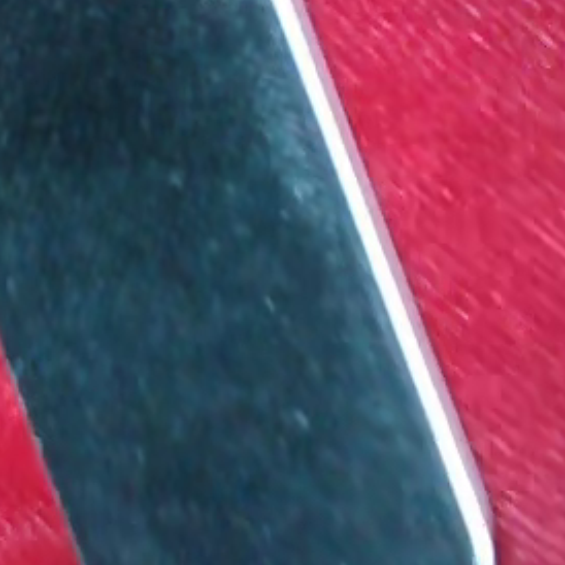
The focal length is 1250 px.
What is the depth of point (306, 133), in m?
0.171
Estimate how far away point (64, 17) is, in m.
0.178
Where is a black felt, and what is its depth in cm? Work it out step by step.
Position in the image: (77, 23)
Opposite edges: (3, 342), (345, 209)
Size in pixels = sqrt((345 - 3)^2 + (342 - 209)^2) = 367 px
Real size ≈ 5.3 cm
Depth = focal length * real size / size in pixels = 1250 * 5.3 / 367 = 18.1 cm
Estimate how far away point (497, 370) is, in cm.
19.5
